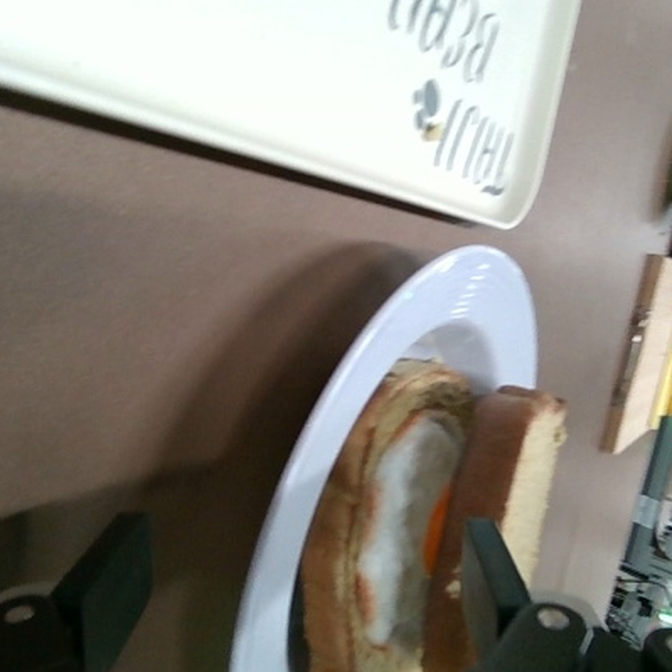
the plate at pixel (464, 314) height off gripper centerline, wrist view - 2.2 inches up
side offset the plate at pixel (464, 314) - 2.1 inches to the right
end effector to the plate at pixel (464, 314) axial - 3.5 inches
